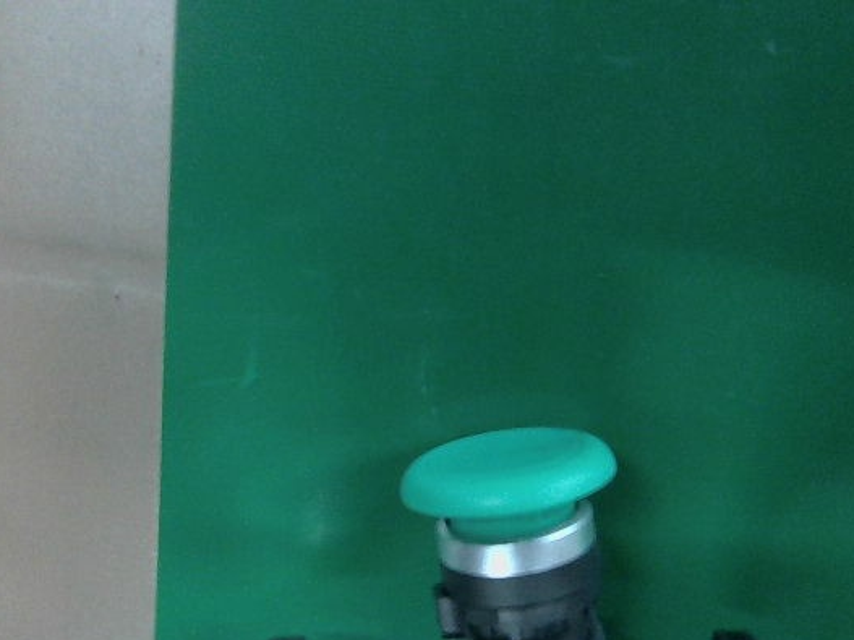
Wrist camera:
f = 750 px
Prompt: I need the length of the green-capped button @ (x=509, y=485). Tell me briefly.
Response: 0.041 m.

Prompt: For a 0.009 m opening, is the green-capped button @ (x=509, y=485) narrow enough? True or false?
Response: false

